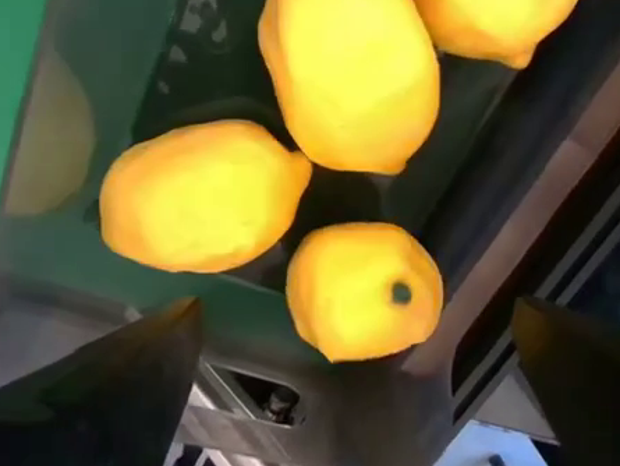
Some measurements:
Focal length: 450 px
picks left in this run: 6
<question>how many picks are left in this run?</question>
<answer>There are 6 picks left in this run.</answer>
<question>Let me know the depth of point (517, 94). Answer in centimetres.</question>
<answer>approx. 17.7 centimetres</answer>
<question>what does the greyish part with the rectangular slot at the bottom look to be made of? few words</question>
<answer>Metal, by the look of it</answer>
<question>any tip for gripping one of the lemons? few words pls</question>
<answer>Grip gently around the middle, don't squeeze</answer>
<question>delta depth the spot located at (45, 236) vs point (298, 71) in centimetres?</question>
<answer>approx. 7.0 centimetres</answer>
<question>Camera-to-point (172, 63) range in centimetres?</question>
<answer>approx. 15.7 centimetres</answer>
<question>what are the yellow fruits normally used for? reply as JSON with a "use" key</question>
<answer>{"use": "juicing and flavouring food or drinks"}</answer>
